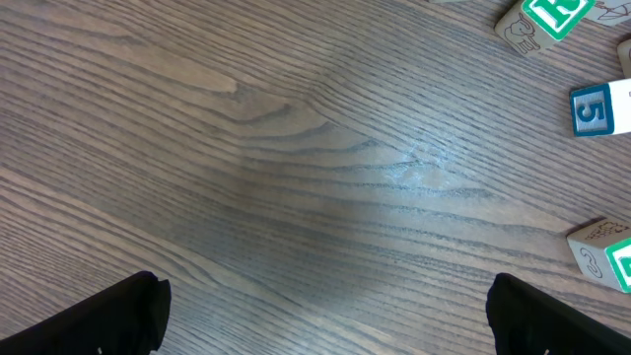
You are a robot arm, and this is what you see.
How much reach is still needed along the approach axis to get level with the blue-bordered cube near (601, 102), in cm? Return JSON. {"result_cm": 11.4}
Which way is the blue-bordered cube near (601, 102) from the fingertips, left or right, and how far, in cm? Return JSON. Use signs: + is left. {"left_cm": -16.6}
